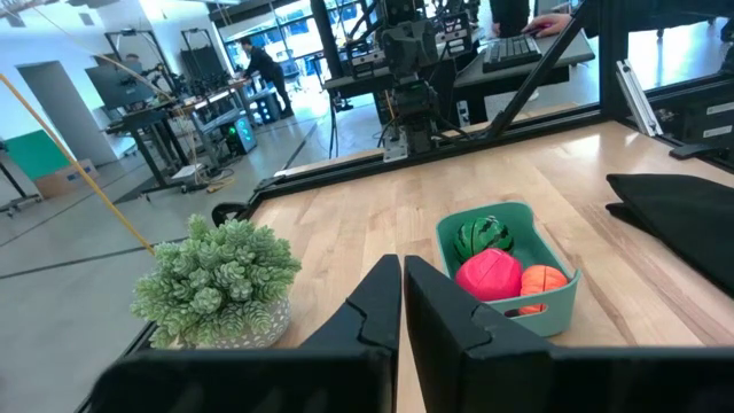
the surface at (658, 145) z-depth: 0.55 m
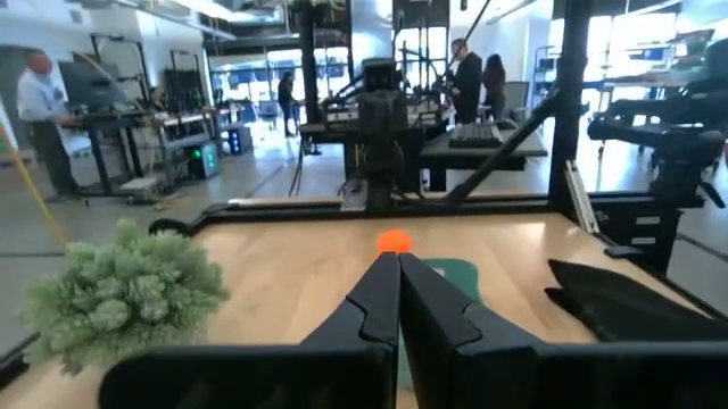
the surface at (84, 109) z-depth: 3.46 m
